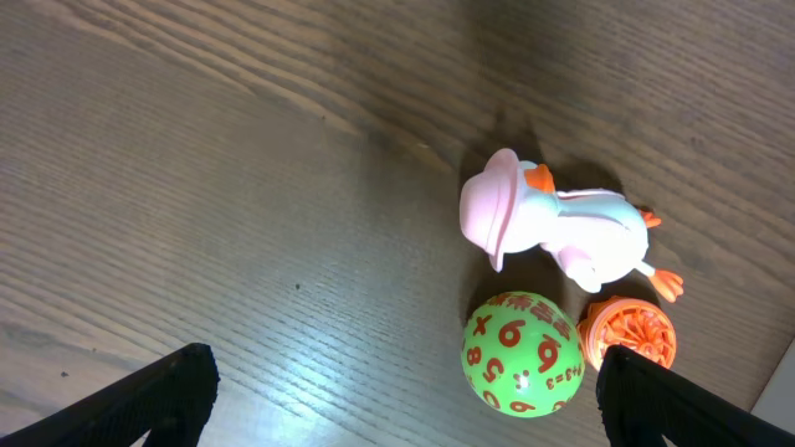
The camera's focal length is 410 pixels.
Prompt: From the image, estimate how long the pink hat at (x=490, y=203) really is.
(A) 1.6 centimeters
(B) 2.9 centimeters
(C) 5.6 centimeters
Response: (C)

